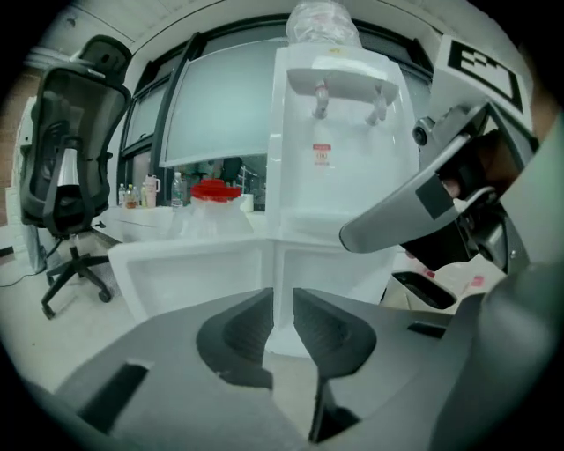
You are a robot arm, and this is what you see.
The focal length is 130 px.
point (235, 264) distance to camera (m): 0.28
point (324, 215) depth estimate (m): 0.23
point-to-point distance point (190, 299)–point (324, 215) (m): 0.33
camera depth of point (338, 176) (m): 0.23
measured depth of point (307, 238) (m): 0.24
